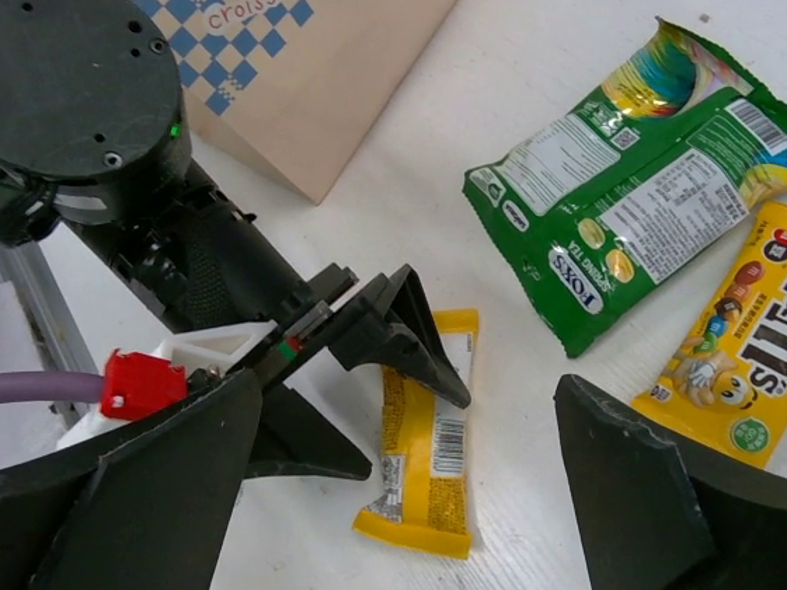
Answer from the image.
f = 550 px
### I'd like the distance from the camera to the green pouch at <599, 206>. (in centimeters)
30.0cm

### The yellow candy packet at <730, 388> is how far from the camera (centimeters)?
26.6cm

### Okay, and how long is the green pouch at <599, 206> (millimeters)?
165mm

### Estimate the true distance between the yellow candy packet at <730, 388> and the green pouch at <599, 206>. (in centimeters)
11.5cm

